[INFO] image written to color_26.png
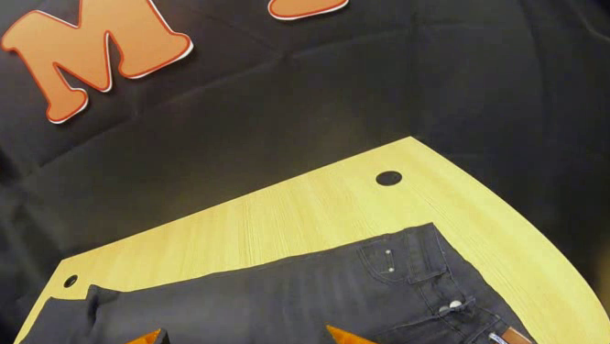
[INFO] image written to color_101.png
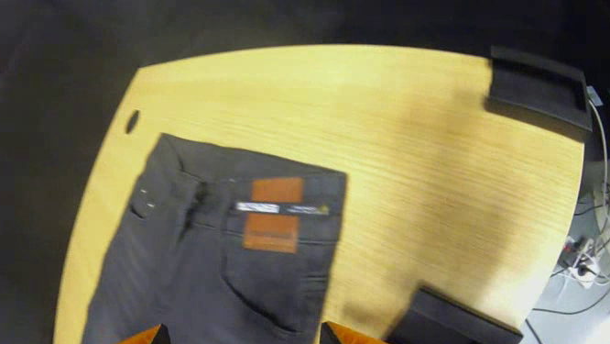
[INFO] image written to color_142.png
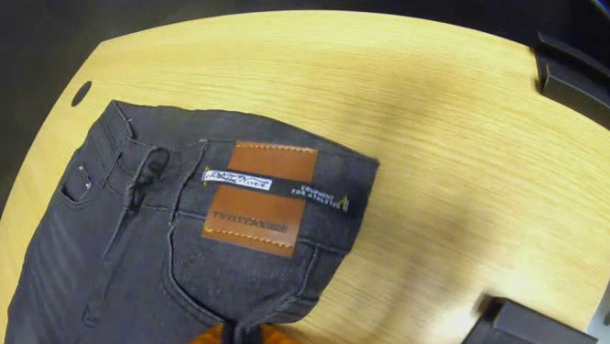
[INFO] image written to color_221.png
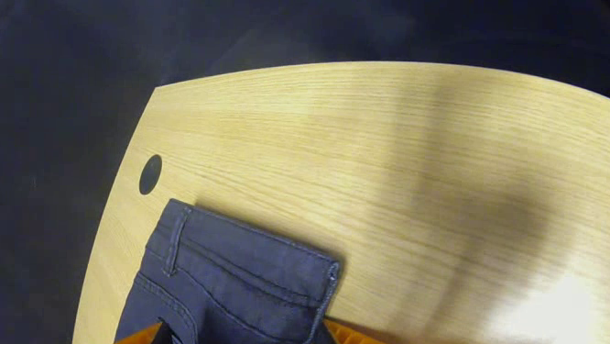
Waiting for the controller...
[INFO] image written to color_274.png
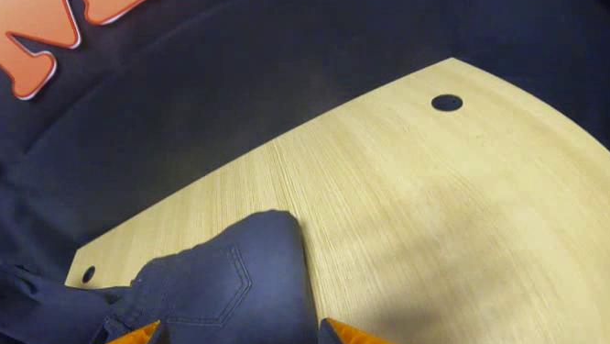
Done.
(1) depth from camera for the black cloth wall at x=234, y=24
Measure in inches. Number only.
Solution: 15.4
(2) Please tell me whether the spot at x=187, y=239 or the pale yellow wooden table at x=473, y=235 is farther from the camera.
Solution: spot at x=187, y=239
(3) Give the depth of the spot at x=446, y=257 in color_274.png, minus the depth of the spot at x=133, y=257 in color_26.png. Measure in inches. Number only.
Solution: -11.5
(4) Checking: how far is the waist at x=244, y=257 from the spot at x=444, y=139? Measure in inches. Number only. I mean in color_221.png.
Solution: 5.2
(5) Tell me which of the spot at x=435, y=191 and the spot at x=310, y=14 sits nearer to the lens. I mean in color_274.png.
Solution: spot at x=435, y=191
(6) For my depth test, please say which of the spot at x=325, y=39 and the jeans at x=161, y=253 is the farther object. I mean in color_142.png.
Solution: spot at x=325, y=39
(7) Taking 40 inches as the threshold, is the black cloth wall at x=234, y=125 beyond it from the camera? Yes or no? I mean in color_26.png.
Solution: No.
